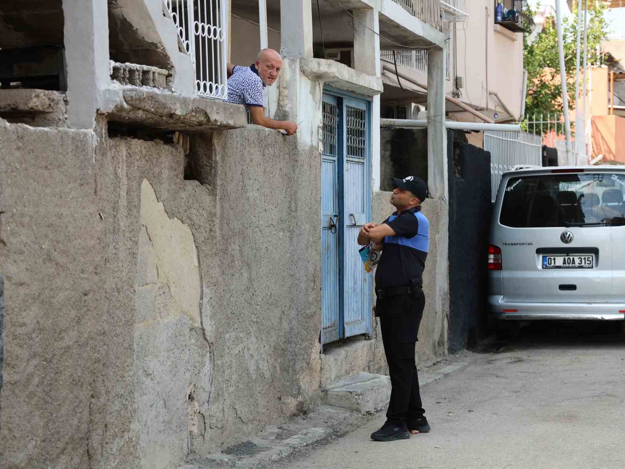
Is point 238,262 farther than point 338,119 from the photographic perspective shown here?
No

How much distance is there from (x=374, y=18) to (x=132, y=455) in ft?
16.7

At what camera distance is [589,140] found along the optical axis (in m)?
31.4

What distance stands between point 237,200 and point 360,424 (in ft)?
6.90

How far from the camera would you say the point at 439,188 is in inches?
407

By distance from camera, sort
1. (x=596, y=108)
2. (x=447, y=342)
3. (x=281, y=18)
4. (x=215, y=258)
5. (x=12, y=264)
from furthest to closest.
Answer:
(x=596, y=108)
(x=447, y=342)
(x=281, y=18)
(x=215, y=258)
(x=12, y=264)

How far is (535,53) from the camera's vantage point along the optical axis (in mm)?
27874

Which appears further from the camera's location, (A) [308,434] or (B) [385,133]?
(B) [385,133]

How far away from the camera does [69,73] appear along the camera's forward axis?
14.9 ft

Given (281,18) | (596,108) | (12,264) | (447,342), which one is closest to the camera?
(12,264)

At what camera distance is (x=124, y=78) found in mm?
4781

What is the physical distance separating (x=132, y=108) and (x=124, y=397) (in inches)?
57.5

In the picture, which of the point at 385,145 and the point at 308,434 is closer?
the point at 308,434

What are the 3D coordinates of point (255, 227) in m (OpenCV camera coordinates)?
(-0.38, -0.05, 6.21)

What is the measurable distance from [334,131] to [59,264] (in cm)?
416

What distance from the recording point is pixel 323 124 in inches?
304

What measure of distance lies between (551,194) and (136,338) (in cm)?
698

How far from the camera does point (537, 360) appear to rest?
9.95 metres

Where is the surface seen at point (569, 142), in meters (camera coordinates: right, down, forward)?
(5.68, -2.04, 20.56)

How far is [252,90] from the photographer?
628 cm

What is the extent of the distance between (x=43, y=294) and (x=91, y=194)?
59cm

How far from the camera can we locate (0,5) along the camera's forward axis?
5.30 meters

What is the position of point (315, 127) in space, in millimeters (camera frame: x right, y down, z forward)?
(25, -834, 7215)
